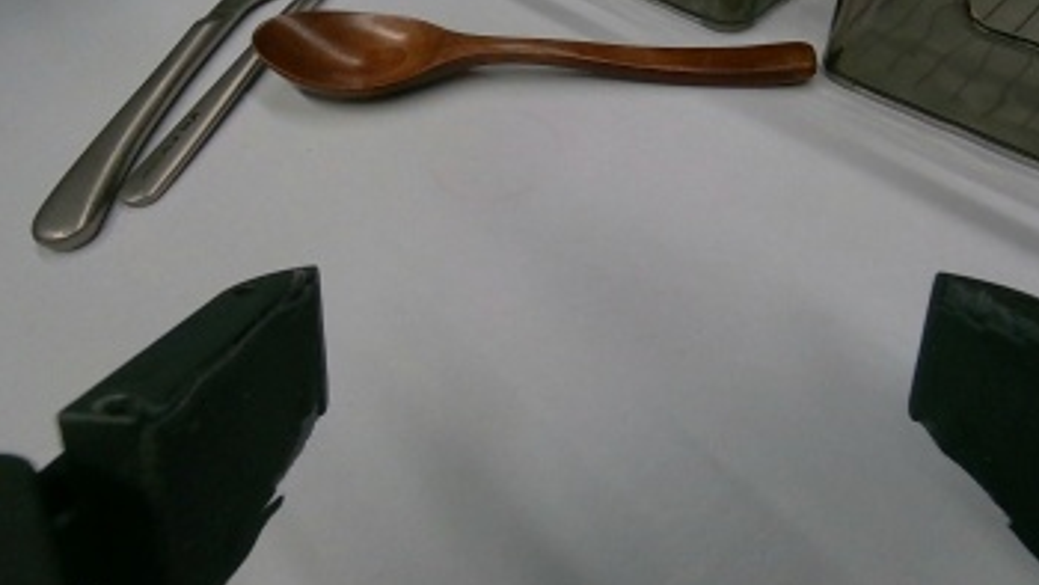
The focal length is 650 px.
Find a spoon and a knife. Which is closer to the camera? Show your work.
Spoon: at (345, 54), depth ≈ 20.9 cm
Knife: at (69, 221), depth ≈ 18.5 cm
Compare the depths: 18.5 < 20.9
Closer: knife
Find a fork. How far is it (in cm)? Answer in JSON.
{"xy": [179, 149], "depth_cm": 20.4}
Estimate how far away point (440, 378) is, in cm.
14.7
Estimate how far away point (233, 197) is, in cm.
19.2
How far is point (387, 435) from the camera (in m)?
0.14
